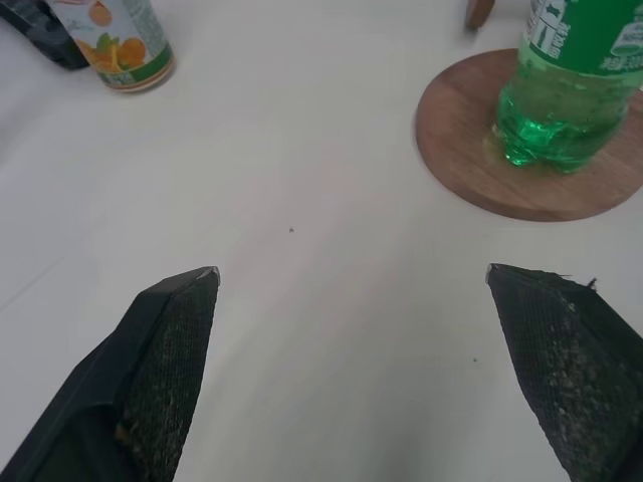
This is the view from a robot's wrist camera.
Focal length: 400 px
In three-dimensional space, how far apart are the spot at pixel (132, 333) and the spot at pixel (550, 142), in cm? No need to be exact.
~22 centimetres
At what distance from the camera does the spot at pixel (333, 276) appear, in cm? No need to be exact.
~22 centimetres
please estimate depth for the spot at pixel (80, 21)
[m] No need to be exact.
~0.27 metres
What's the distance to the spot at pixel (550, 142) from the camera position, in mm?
~206 millimetres
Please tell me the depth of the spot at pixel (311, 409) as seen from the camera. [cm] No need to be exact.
~18 centimetres
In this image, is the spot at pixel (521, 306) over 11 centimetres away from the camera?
no
